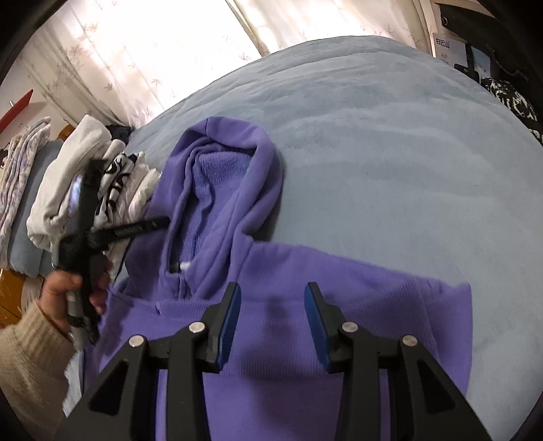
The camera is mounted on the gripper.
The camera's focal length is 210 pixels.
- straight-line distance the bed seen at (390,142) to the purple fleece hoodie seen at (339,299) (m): 0.197
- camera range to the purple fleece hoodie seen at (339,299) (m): 0.142
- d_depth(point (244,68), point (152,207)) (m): 0.439
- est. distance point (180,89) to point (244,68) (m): 0.425
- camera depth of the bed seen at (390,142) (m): 0.207
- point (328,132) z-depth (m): 0.259
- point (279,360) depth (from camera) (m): 0.123
